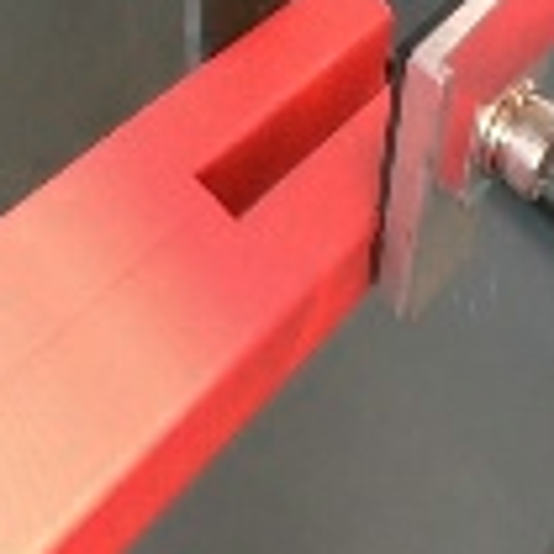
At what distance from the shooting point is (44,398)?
111 millimetres

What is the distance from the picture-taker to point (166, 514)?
0.294 meters

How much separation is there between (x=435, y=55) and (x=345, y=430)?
0.711 ft

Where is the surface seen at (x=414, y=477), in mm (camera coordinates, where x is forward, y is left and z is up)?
(308, -51, -57)

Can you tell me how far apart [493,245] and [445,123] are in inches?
10.41

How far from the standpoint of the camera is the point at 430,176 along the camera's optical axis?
4.63 inches

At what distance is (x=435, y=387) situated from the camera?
32.8 cm

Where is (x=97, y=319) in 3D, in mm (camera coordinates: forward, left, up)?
(119, 26, -5)

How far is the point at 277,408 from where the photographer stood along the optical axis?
31.8 centimetres

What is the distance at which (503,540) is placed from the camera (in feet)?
0.979

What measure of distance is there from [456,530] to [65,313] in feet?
0.704

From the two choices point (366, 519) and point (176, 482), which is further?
point (366, 519)

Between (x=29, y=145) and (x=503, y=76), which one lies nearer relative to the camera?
(x=503, y=76)

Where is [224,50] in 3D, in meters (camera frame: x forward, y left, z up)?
(0.154, 0.010, 0.031)

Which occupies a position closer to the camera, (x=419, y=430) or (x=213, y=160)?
(x=213, y=160)

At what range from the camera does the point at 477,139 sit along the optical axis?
116 millimetres

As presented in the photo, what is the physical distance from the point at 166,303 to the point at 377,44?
64 millimetres

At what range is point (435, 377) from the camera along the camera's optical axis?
0.330 meters

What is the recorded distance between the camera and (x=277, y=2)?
0.519ft

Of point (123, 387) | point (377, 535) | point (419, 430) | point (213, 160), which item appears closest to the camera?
point (123, 387)

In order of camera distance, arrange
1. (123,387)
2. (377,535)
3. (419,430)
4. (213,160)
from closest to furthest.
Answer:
1. (123,387)
2. (213,160)
3. (377,535)
4. (419,430)

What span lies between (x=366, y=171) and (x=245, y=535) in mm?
176

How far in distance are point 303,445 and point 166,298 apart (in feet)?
0.644
